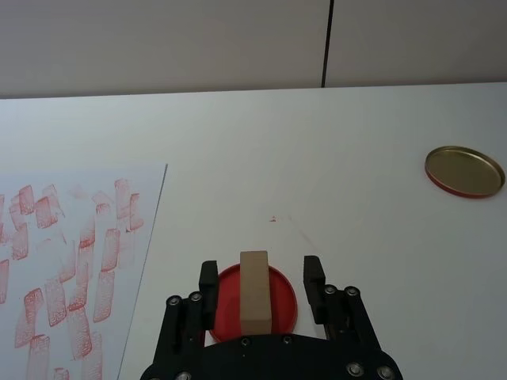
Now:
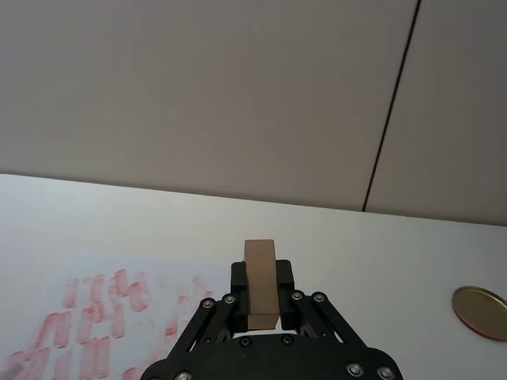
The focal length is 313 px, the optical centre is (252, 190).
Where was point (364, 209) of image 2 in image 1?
[323, 85]
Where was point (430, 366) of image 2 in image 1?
[400, 235]
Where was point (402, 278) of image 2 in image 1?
[367, 149]
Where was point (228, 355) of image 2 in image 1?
on the gripper
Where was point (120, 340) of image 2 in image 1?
[22, 260]
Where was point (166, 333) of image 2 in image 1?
[81, 246]
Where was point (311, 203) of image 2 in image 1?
[260, 86]
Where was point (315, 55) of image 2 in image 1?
out of view
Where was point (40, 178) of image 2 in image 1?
out of view
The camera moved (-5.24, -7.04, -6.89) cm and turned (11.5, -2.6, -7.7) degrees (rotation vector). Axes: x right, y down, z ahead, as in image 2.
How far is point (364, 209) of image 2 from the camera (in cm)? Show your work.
Match in image 1: (323, 85)
Lens distortion: small
Corrected for the turn = (323, 85) rotated by (-11.5, 2.6, 7.7) degrees = (344, 161)
Parallax in y = 161 − 209 = -48 px
Pixels from centre = 161 − 190 = -29 px
Depth = (focal length × move down − pixels from centre × move ahead) ÷ parallax = (313 × (-7.04) − (-29) × (-6.89)) ÷ (-48) = (-2203.52 − 199.81) ÷ (-48) = -2403.33 ÷ (-48) = 50.1 cm
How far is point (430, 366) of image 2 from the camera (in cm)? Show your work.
Match in image 1: (400, 235)
Lens distortion: small
Corrected for the turn = (400, 235) rotated by (-11.5, 2.6, 7.7) degrees = (415, 326)
Parallax in y = 326 − 366 = -40 px
Pixels from centre = 326 − 190 = 136 px
Depth = (focal length × move down − pixels from centre × move ahead) ÷ parallax = (313 × (-7.04) − 136 × (-6.89)) ÷ (-40) = (-2203.52 − (-937.04)) ÷ (-40) = -1266.48 ÷ (-40) = 31.7 cm
